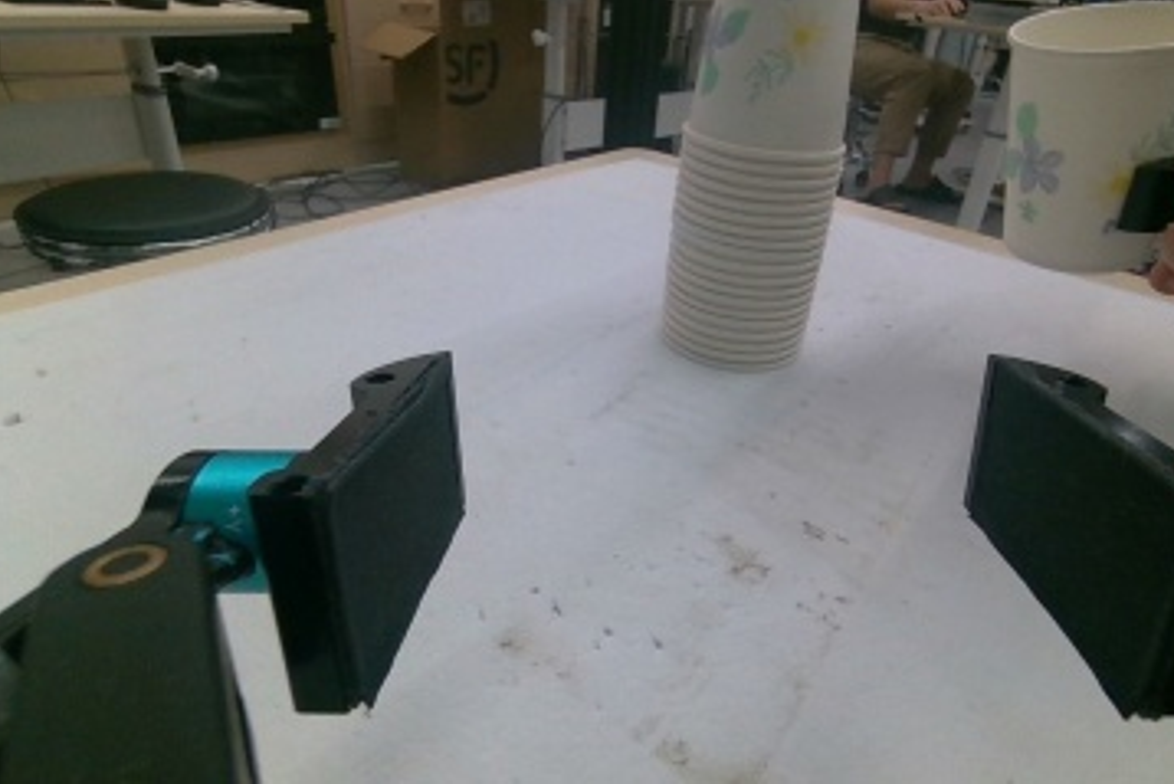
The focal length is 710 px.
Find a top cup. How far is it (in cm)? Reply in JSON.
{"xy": [772, 96], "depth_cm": 27.9}
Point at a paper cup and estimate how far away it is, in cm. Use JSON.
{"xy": [1123, 67], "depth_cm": 22.1}
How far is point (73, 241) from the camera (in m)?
0.93
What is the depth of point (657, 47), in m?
1.45
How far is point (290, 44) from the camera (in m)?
2.40
